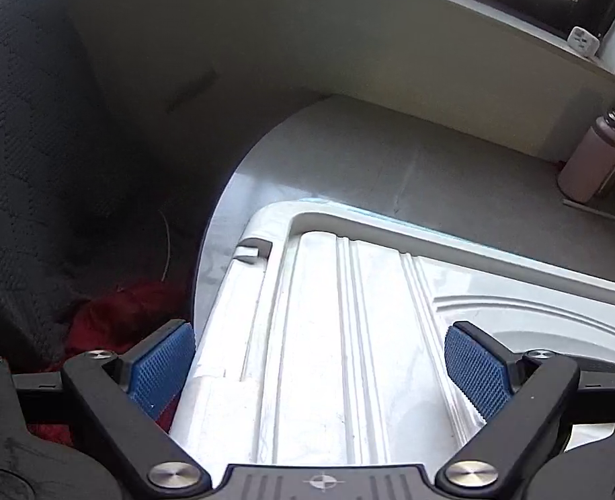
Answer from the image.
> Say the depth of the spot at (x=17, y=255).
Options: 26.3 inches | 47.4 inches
26.3 inches
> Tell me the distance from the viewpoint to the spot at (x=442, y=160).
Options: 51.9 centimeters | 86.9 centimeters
86.9 centimeters
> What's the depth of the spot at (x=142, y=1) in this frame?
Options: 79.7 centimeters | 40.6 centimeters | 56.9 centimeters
79.7 centimeters
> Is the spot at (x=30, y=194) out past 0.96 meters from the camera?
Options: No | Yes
No
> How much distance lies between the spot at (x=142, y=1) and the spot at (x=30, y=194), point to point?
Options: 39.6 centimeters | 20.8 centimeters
39.6 centimeters
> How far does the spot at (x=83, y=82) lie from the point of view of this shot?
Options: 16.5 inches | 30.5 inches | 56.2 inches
30.5 inches
